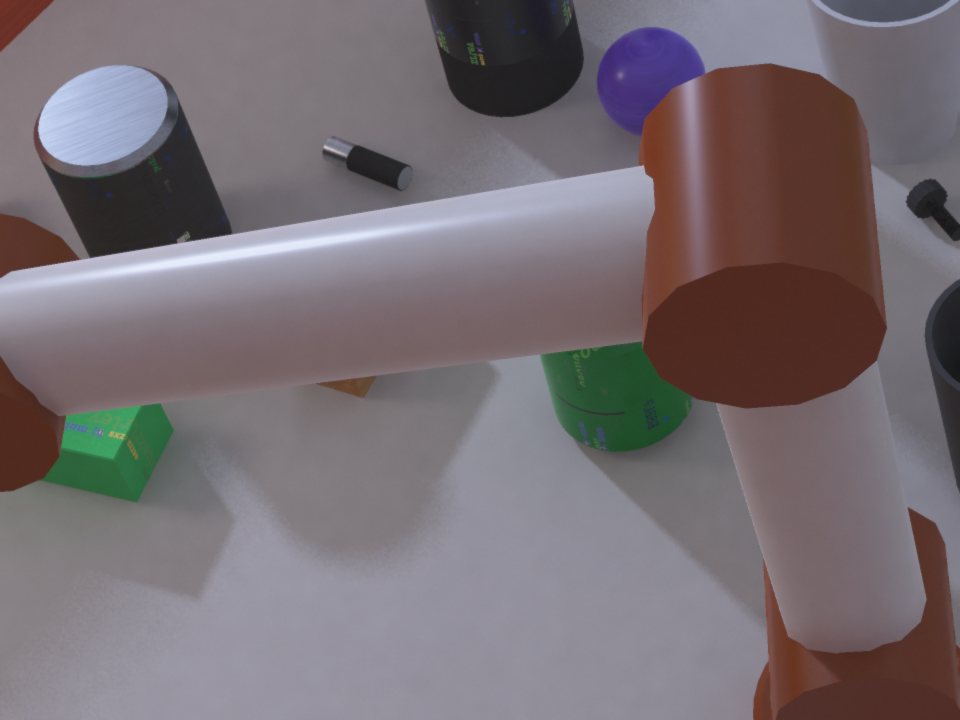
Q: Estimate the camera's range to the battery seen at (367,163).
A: The range from the camera to the battery seen at (367,163) is 1220 millimetres.
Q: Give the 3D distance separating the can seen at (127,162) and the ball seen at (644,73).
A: A straight line from the can seen at (127,162) to the ball seen at (644,73) would be 263 millimetres long.
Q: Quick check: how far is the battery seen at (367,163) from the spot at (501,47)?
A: The actual distance between the battery seen at (367,163) and the spot at (501,47) is close to 94 millimetres.
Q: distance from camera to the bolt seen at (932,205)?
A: The z-distance from the camera to the bolt seen at (932,205) is 1135 millimetres.
